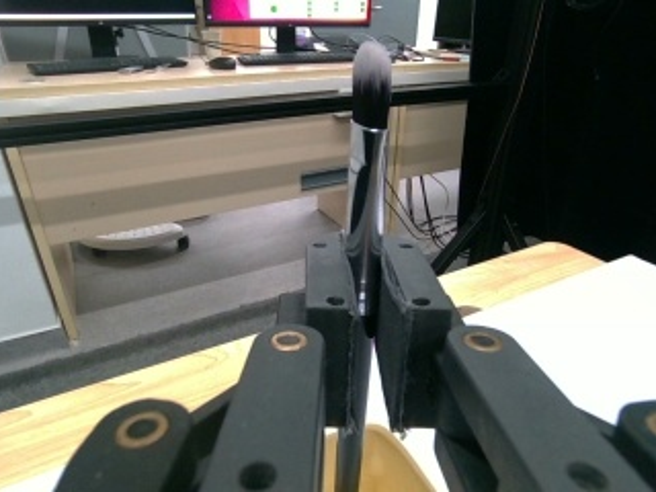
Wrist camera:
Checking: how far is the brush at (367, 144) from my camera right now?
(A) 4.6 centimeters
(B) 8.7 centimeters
(B)
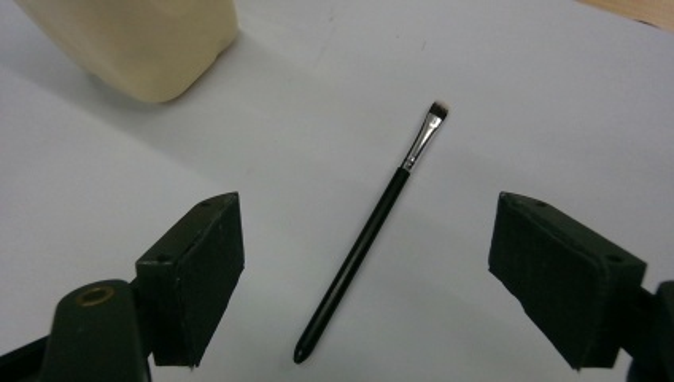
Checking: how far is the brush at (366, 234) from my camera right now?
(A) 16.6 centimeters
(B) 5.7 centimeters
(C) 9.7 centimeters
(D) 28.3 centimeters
(A)
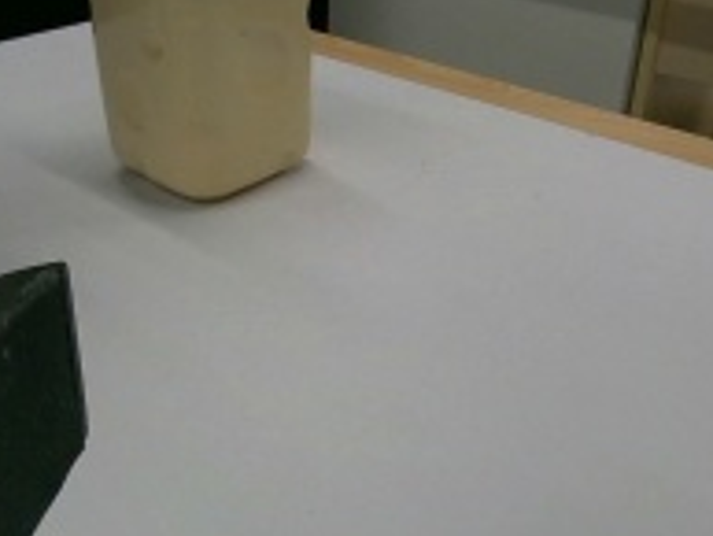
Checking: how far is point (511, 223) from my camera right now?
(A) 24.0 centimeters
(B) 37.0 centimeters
(B)
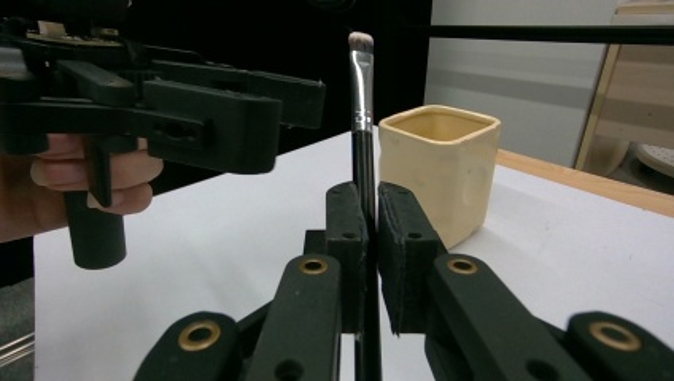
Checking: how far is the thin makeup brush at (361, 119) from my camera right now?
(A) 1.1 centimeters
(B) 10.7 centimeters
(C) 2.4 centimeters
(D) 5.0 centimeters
(B)
